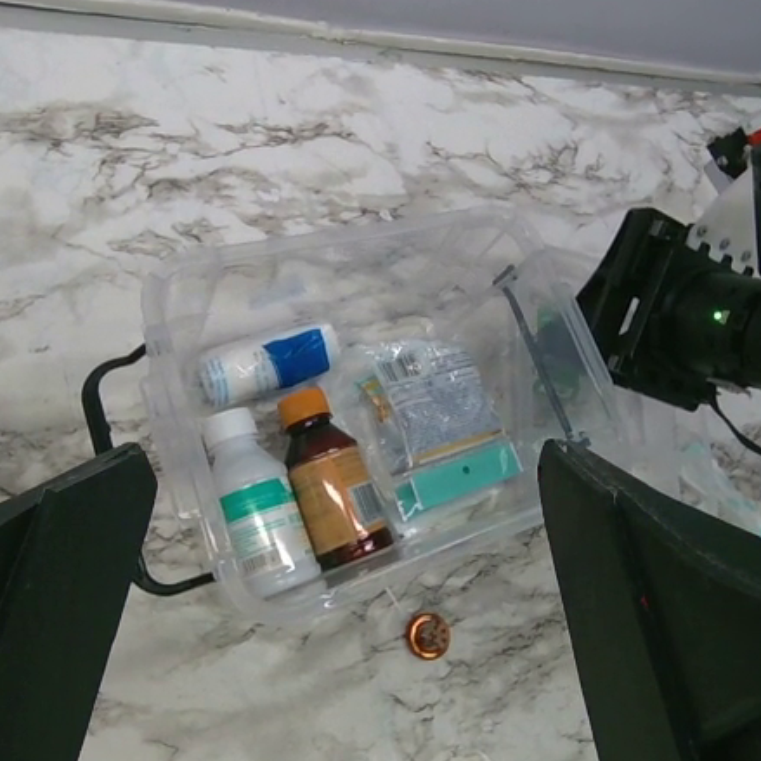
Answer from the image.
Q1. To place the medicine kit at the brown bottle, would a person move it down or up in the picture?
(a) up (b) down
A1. b

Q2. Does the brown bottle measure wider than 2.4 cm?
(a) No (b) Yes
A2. b

